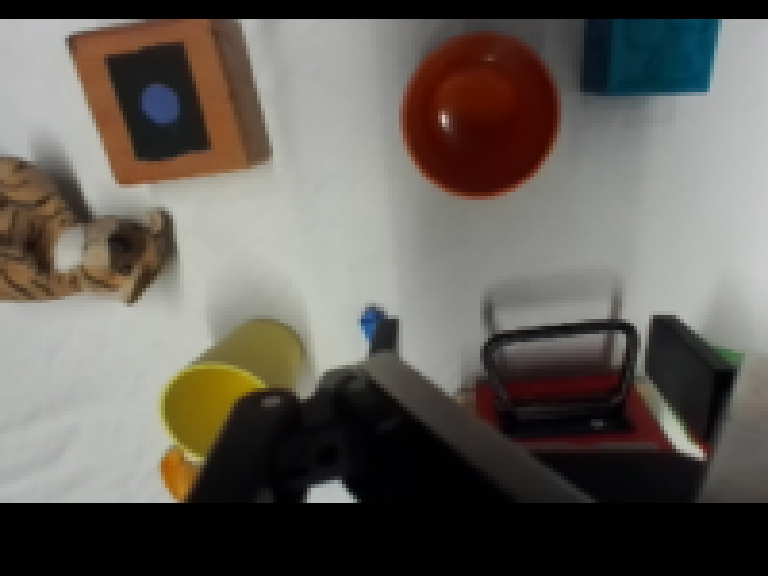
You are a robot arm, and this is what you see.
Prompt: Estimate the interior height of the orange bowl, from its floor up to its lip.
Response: About 0.073m

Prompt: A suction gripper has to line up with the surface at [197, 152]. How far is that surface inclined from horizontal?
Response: About 2 deg

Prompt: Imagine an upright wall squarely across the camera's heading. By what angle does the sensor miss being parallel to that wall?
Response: About 67 deg

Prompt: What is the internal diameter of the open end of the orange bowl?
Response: About 0.072m

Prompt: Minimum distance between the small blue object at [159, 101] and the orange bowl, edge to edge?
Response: About 0.135m

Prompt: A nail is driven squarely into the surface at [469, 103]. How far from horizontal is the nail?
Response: About 88 deg

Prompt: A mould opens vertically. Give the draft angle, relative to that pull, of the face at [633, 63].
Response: About 88 deg

